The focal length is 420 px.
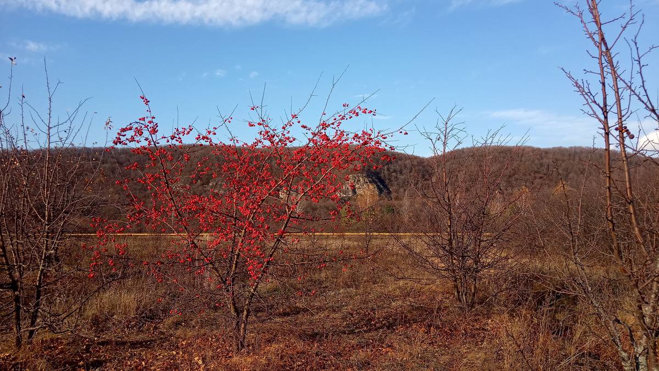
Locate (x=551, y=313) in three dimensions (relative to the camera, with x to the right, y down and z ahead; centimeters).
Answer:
(358, 205, 668)

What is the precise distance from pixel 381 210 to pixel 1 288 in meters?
8.15

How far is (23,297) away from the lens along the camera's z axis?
530 centimetres

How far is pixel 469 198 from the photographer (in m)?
6.77

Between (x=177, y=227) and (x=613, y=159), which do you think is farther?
(x=177, y=227)

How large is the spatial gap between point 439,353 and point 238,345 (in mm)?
2681

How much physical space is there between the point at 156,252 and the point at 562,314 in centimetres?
832

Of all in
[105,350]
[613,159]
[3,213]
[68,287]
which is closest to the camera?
[613,159]

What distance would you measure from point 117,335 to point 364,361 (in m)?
3.91

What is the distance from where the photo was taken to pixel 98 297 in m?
7.63

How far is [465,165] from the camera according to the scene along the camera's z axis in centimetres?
711

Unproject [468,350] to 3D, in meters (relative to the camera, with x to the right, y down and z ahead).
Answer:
(1.85, 2.20, 5.54)

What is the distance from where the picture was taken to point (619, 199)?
791 cm

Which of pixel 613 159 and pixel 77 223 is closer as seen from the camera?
pixel 613 159

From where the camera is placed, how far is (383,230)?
11.9 meters

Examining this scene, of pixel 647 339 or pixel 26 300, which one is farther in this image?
pixel 26 300

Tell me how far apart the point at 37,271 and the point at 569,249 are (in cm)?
1003

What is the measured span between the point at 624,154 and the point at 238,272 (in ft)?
14.3

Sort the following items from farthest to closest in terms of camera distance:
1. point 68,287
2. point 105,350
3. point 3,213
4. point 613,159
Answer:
point 68,287, point 105,350, point 3,213, point 613,159

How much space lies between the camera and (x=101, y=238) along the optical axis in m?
6.34

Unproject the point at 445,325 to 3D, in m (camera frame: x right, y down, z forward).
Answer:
(1.85, 2.23, 6.62)

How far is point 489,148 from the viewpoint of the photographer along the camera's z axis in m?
6.75

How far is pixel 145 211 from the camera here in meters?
5.55
